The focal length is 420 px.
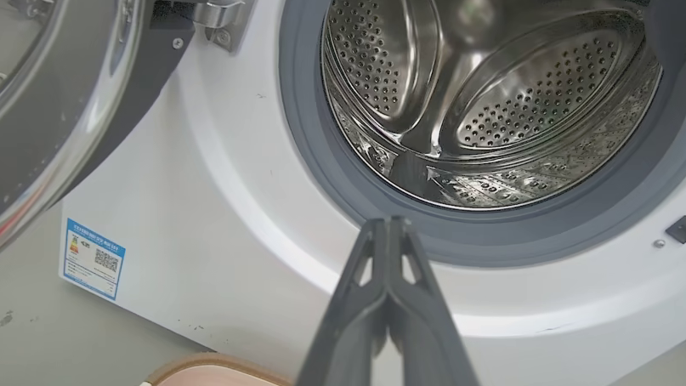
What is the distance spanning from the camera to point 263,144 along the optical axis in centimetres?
39.5

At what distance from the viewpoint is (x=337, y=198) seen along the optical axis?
40.4 centimetres

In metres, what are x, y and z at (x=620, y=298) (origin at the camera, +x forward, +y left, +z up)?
(0.375, -0.269, -0.102)

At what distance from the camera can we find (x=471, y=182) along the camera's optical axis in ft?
2.42

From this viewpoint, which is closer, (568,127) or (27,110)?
(27,110)

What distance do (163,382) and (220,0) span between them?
1.104 feet

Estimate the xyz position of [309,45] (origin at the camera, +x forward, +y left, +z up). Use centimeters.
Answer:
(33.5, 2.5, 11.4)

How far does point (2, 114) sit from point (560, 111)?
2.338ft

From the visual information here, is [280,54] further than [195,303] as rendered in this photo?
No

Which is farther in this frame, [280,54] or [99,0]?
[280,54]

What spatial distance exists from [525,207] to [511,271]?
72 millimetres

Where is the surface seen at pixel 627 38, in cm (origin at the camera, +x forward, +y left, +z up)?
(60.2, -43.6, 23.9)

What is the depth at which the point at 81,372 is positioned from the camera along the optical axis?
1.695 feet

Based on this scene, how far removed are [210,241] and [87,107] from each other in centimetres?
28.9

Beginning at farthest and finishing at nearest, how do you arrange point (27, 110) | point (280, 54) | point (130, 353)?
point (130, 353), point (280, 54), point (27, 110)

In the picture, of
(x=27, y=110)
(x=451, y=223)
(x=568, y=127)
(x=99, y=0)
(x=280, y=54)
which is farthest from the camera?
(x=568, y=127)

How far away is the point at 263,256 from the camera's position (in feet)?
1.45

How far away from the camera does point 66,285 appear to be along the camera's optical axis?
0.58 m

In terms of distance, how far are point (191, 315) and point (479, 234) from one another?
1.170ft

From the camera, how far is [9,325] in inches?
20.60

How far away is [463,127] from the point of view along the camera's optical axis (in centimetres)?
73.7

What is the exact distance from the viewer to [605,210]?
34.3 cm

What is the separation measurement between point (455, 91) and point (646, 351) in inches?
18.91
